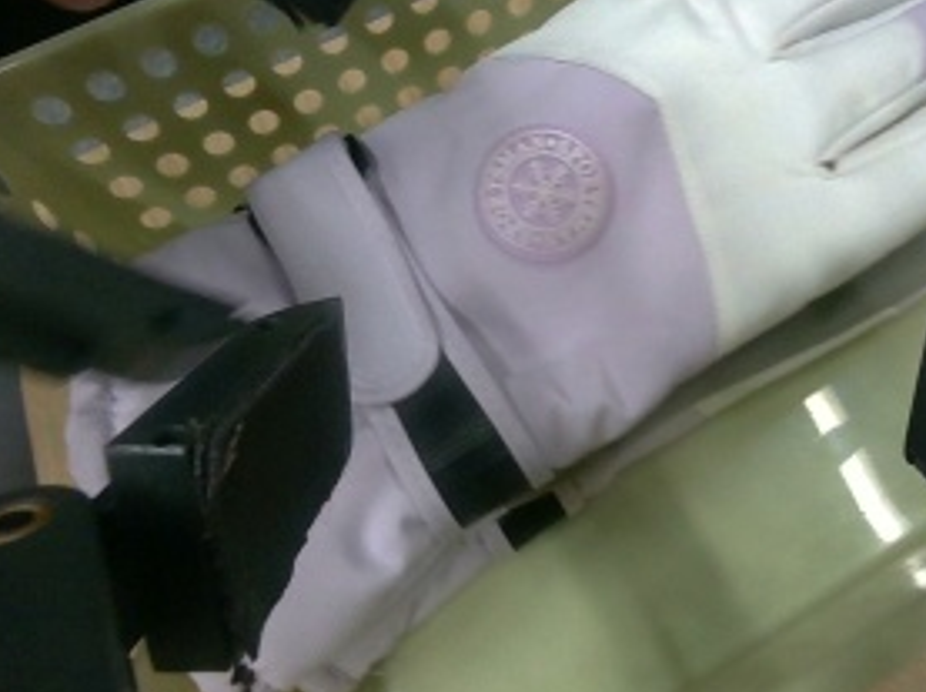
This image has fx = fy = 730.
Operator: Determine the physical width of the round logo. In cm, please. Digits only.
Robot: 2.9
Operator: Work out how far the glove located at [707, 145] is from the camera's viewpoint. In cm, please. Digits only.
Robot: 16.3
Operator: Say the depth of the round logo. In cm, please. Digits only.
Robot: 16.0
